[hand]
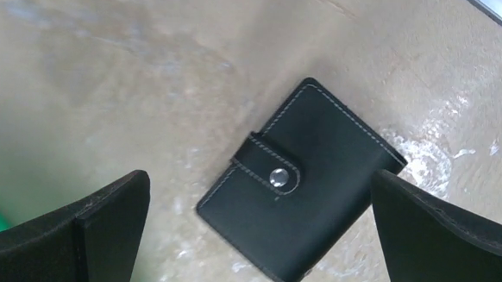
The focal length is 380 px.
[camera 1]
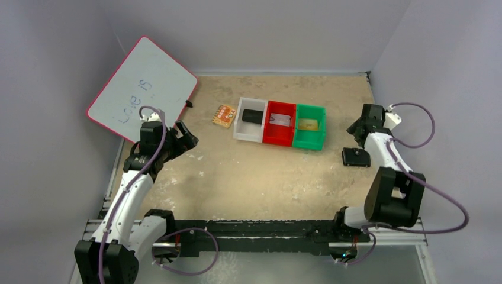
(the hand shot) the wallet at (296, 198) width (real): 10 cm
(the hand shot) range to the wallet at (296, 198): 21 cm
